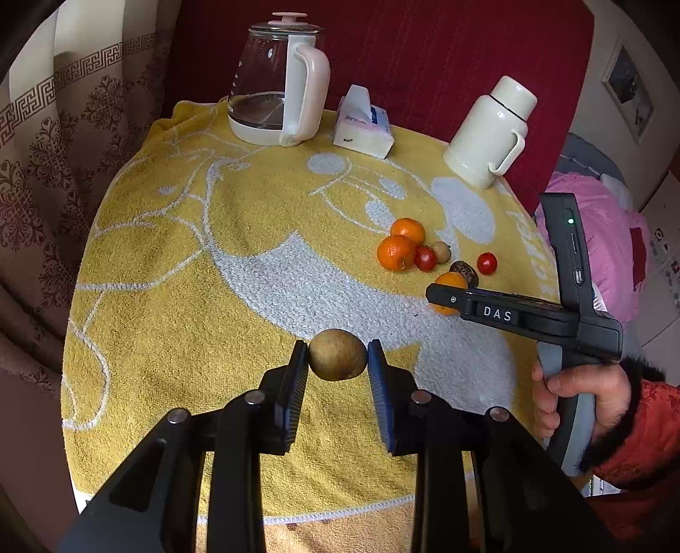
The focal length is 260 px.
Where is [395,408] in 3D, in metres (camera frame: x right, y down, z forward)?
(0.018, 0.040, 0.074)

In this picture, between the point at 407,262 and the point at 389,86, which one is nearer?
the point at 407,262

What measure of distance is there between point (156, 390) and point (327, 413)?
0.135 metres

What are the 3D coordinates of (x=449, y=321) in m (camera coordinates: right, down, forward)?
(0.123, 0.044, 0.266)

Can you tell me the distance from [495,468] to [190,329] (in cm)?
21.6

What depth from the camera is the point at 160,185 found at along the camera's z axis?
0.249 meters

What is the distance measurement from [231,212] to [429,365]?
25.6 centimetres

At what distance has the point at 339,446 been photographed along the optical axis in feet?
0.562

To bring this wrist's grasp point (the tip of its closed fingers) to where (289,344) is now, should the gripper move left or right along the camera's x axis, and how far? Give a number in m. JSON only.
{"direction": "left", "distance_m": 0.039}

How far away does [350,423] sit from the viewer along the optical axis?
184mm

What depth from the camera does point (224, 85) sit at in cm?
64.6

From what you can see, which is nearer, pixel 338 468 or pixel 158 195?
pixel 338 468

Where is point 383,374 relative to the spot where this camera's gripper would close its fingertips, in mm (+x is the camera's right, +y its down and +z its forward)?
(17, 0, -38)

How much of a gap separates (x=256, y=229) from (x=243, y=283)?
66 mm

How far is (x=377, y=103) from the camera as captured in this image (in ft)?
2.468

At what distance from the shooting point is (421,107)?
2.516 ft

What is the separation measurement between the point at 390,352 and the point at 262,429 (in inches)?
6.92

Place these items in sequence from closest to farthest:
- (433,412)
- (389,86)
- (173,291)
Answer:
(433,412)
(173,291)
(389,86)

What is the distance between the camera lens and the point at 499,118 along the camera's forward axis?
0.342 meters

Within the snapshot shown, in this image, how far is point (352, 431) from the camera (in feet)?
0.594

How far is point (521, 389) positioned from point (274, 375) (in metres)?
0.304

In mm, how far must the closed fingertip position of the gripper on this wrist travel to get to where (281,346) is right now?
90

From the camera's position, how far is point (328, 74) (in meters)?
0.233

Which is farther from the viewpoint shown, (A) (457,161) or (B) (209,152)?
(A) (457,161)

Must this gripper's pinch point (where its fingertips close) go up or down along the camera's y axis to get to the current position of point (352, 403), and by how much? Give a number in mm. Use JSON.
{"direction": "down", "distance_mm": 65}

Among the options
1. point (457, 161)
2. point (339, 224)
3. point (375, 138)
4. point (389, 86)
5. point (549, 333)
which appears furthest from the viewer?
point (389, 86)

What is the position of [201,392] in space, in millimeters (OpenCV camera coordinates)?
(-103, 85, 167)
